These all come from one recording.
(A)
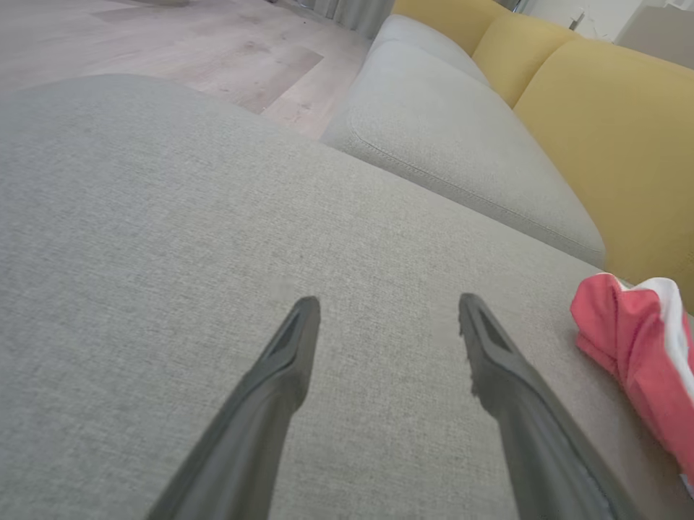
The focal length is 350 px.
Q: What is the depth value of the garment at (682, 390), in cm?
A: 17.7 centimeters.
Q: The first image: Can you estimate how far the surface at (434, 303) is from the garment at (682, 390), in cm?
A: 15.5 centimeters.
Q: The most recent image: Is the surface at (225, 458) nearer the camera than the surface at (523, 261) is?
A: Yep.
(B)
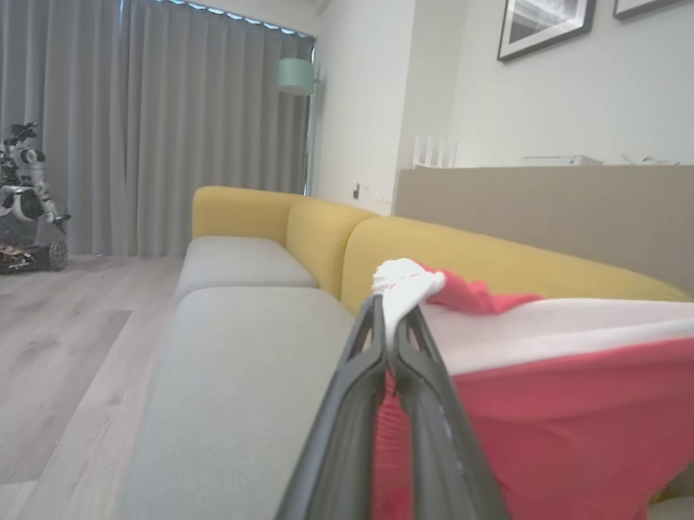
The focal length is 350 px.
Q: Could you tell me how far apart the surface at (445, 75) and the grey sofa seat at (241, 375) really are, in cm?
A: 164.4 centimeters.
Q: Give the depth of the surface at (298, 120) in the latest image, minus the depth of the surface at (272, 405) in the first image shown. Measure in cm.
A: 336.5 centimeters.
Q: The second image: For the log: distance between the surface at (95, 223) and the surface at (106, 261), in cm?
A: 37.8 centimeters.
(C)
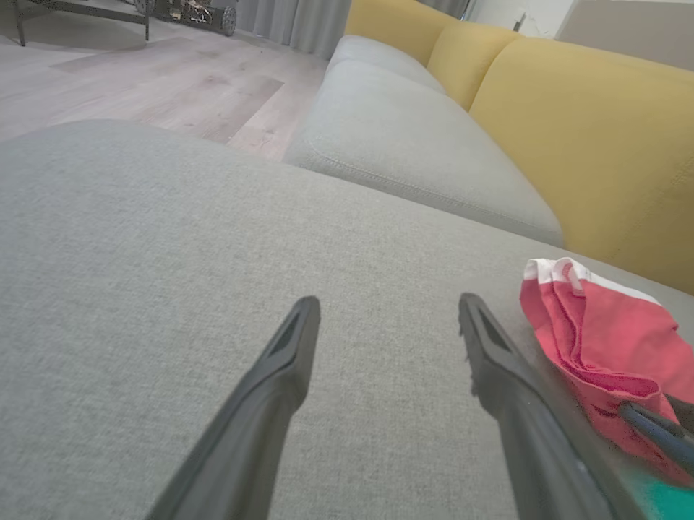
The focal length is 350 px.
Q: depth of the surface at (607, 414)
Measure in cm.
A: 19.8 centimeters.
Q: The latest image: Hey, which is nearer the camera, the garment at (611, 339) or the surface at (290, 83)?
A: The garment at (611, 339).
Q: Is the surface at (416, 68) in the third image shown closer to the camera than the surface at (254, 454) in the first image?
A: Nope.
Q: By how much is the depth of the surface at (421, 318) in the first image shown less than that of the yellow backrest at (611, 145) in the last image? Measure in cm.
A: 44.0 centimeters.
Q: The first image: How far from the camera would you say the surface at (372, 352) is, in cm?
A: 19.1 centimeters.
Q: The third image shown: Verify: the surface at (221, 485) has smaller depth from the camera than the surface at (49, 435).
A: Yep.
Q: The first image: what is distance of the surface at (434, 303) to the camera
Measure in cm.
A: 23.5 centimeters.
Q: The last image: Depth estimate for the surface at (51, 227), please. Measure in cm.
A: 24.4 centimeters.
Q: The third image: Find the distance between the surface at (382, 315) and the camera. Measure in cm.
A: 24.7 centimeters.
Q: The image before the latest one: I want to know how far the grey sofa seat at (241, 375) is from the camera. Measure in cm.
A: 73.4 centimeters.
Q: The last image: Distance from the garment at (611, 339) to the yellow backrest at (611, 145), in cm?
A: 63.4 centimeters.
